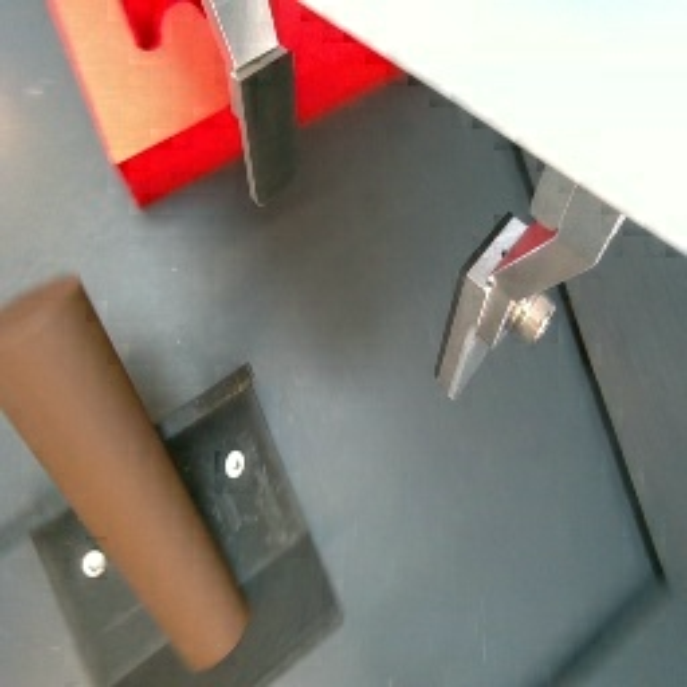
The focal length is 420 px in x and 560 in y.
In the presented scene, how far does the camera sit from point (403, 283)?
260 millimetres

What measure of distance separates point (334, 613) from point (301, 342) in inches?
4.29

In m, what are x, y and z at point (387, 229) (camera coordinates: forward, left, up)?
(0.259, -0.032, 0.053)

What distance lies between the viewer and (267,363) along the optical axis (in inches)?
9.38

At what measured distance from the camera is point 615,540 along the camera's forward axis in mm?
288

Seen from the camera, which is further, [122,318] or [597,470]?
[597,470]

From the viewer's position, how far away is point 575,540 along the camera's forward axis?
28.0 centimetres

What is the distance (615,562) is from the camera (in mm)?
287

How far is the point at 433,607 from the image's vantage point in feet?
0.834

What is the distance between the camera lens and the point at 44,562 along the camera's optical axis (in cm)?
20.1

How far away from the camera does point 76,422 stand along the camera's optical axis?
0.127 m

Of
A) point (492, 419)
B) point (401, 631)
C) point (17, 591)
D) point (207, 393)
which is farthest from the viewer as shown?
point (492, 419)

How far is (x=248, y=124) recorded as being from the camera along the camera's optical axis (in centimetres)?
13.7

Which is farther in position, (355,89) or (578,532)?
(578,532)

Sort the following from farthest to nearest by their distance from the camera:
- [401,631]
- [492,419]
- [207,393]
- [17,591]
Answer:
[492,419]
[401,631]
[17,591]
[207,393]

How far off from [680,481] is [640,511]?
1.31 inches

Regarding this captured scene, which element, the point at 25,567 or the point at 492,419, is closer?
the point at 25,567

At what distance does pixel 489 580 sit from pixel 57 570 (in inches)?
9.58

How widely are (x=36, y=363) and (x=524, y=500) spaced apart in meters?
0.270

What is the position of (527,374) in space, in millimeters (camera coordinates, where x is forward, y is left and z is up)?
(278, -128, -16)

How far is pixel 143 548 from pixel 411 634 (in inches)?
6.63

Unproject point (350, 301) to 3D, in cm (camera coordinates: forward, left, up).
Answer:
(25.2, -0.9, 1.9)

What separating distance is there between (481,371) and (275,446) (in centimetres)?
13.6
